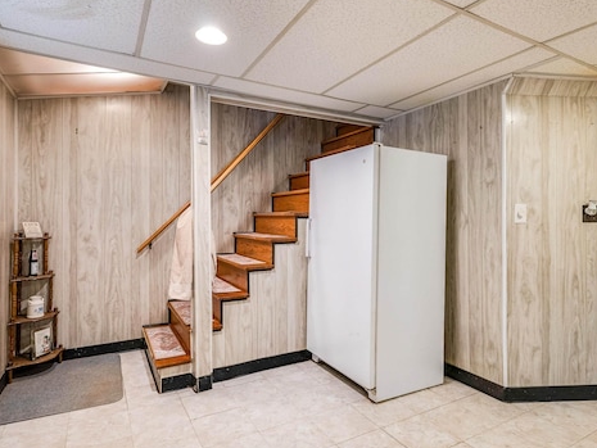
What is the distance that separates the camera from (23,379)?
2846 millimetres

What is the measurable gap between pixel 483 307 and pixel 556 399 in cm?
78

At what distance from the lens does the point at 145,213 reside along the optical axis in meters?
3.46

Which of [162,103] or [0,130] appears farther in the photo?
[162,103]

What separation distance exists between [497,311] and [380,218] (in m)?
1.09

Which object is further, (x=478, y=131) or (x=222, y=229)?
(x=222, y=229)

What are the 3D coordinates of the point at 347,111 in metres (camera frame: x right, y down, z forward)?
(0.46, -1.05, 3.24)

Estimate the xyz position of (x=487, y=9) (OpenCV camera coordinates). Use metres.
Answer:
(0.88, -0.99, 1.60)

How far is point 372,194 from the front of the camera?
2431 mm

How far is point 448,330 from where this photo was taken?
114 inches

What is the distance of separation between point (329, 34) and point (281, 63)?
1.55 ft

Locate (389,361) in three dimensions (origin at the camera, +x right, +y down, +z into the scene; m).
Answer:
(0.66, 0.98, 2.54)

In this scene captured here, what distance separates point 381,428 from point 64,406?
6.89ft

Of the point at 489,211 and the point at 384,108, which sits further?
the point at 384,108

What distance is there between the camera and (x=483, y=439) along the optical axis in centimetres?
206

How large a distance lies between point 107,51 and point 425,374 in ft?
10.1

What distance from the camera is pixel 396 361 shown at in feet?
8.41

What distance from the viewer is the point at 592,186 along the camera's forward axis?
2499 millimetres

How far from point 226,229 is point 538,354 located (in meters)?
2.91

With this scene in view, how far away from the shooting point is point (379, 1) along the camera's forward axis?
1551 millimetres

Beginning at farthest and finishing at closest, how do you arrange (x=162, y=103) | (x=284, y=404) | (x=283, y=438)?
1. (x=162, y=103)
2. (x=284, y=404)
3. (x=283, y=438)

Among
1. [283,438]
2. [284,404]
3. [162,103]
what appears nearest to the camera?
[283,438]

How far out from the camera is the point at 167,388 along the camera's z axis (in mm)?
2634
